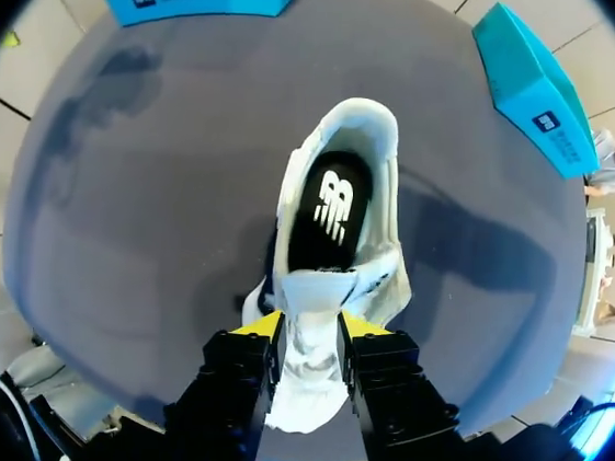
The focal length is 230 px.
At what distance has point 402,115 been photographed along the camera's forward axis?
0.25 metres

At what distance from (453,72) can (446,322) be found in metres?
0.40

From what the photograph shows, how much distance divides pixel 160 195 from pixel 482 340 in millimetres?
474

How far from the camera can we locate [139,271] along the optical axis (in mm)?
204

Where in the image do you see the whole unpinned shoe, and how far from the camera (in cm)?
(384,193), 14.7 cm

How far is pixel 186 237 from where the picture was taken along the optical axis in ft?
0.70

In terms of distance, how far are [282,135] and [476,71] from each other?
1.372ft

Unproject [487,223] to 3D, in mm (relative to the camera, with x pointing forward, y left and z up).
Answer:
(254, -254, 9)

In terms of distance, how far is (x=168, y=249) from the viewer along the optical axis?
0.690ft

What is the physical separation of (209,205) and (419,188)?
23.1 cm

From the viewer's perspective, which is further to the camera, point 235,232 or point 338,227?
point 235,232

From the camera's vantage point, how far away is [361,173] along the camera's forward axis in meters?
0.19

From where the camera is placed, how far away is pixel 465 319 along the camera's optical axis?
24.3 centimetres

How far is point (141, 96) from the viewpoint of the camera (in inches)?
8.39

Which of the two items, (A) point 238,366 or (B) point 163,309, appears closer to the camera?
(A) point 238,366

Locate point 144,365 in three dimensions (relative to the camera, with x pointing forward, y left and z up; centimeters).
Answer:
(19.5, 20.3, -16.7)

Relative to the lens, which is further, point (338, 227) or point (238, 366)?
point (338, 227)

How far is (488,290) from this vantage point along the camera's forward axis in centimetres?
25.0
